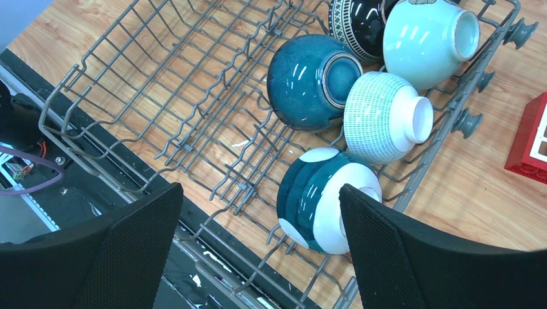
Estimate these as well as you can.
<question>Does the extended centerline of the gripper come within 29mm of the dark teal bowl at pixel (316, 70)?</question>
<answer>No.</answer>
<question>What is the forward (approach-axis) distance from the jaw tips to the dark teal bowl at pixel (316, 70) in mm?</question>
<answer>About 173mm.</answer>
